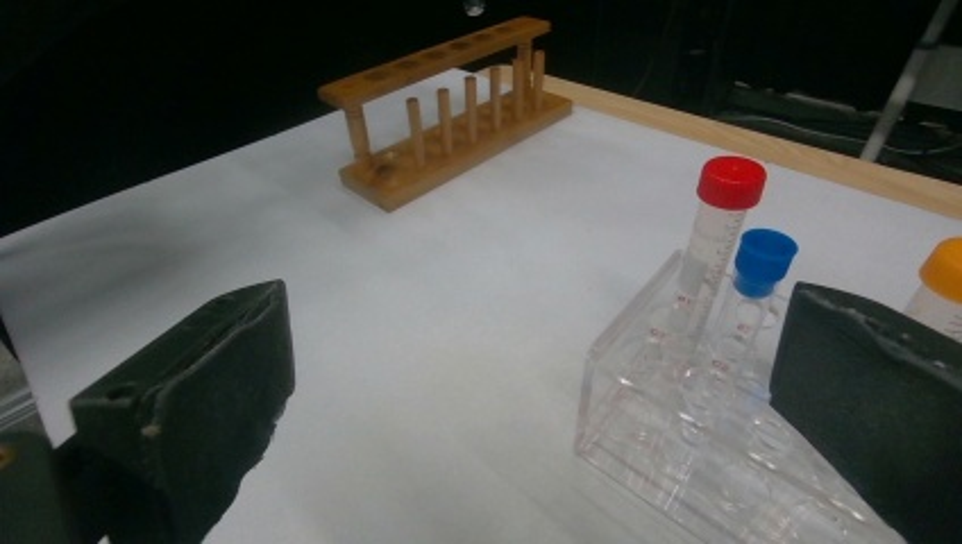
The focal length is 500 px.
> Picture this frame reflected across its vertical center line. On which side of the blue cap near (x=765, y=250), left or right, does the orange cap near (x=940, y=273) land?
left
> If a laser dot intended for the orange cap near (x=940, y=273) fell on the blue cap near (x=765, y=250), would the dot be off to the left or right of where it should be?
left
